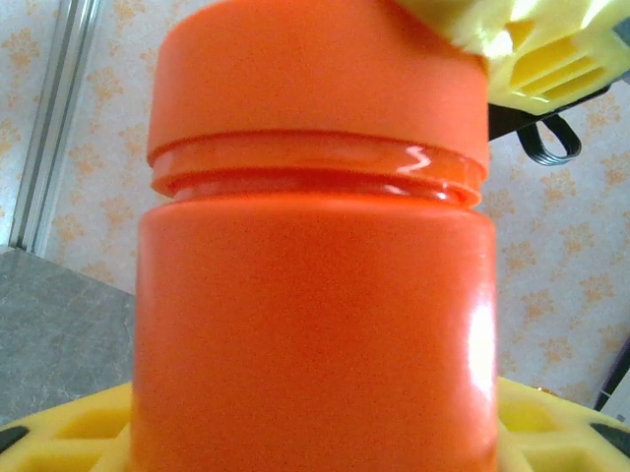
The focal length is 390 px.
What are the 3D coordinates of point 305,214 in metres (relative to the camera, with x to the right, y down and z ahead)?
(-0.001, -0.003, 0.048)

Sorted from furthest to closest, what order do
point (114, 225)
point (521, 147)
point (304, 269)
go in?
point (114, 225)
point (521, 147)
point (304, 269)

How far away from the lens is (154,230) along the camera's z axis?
0.178 ft

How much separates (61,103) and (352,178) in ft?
2.245

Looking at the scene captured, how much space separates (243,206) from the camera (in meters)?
0.049

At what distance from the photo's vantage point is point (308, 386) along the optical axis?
48 millimetres

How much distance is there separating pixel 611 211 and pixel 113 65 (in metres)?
0.803

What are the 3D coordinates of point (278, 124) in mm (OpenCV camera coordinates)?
(-4, -14, 48)

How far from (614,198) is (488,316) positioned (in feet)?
2.305

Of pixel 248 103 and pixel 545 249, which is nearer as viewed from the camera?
pixel 248 103

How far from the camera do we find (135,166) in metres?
0.620

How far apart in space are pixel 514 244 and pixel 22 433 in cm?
67.4

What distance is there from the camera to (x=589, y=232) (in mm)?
609

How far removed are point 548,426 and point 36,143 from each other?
723mm

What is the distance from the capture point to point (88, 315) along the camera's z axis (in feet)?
1.687

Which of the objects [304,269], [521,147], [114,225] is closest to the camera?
[304,269]

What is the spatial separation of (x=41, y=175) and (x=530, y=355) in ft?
2.830

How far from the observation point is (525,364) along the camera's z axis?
2.190 ft

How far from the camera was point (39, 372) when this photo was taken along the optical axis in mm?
400

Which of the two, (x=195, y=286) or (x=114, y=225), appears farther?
(x=114, y=225)

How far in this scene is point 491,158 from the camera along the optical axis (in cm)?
59.1

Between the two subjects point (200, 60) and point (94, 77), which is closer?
point (200, 60)

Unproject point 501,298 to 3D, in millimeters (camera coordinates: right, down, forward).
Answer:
(319, 103, 642)
